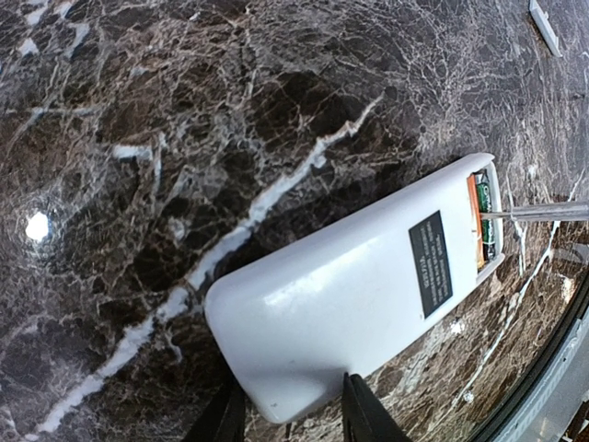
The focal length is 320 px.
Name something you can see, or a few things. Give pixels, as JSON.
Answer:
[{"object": "small flat white cover", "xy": [545, 27]}]

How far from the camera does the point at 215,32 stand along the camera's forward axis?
0.083 metres

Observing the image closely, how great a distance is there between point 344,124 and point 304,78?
2.1 cm

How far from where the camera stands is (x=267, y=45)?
0.089 m

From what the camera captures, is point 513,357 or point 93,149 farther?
point 513,357

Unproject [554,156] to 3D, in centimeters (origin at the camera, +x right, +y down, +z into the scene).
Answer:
(20.0, -4.9, 17.4)

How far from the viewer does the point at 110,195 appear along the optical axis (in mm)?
78

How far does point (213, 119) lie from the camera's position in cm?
8.6

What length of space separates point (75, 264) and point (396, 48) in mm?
136

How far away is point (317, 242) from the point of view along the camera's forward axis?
86 mm

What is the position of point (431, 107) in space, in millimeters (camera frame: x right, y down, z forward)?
(61, -48, 117)

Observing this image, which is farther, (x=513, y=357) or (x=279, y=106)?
(x=513, y=357)

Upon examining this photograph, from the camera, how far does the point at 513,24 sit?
0.474ft

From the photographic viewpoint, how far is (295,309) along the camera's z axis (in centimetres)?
8.3

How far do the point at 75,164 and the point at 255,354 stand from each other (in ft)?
0.236

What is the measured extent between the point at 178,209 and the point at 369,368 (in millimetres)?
79

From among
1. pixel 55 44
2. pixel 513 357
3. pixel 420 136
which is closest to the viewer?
pixel 55 44

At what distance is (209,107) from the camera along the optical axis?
0.086 meters
